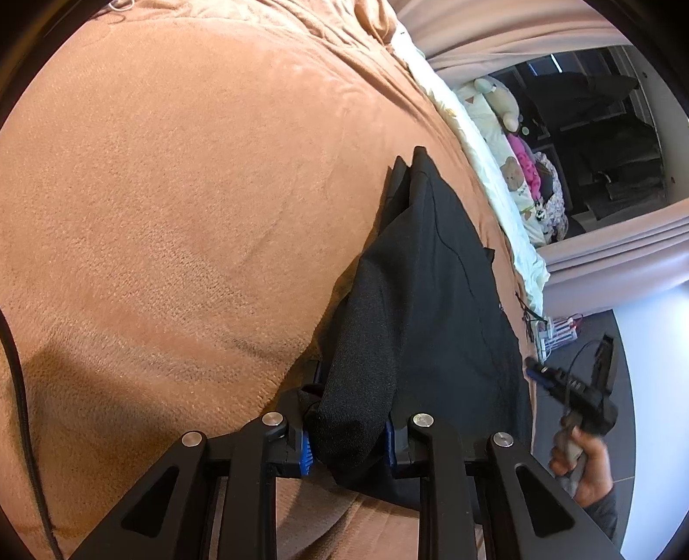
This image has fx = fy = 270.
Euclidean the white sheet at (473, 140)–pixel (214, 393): 93 centimetres
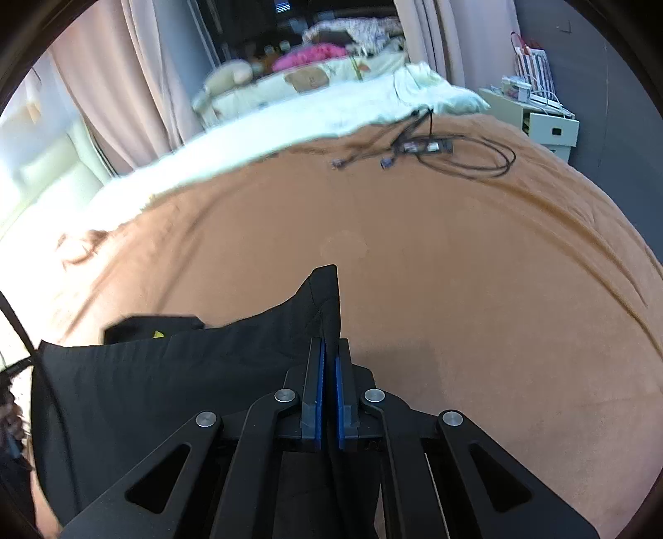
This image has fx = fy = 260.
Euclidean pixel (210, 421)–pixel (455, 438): 7 centimetres
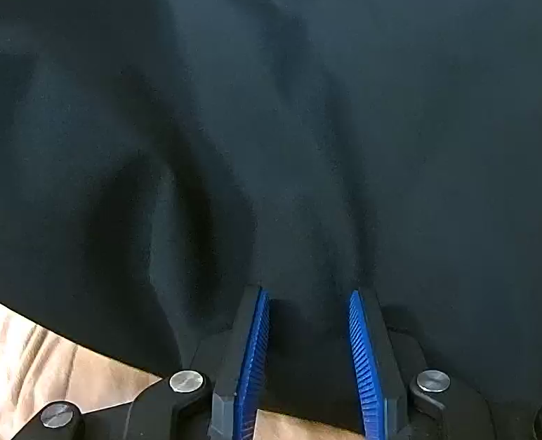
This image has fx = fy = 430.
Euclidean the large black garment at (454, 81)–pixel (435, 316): 8 centimetres
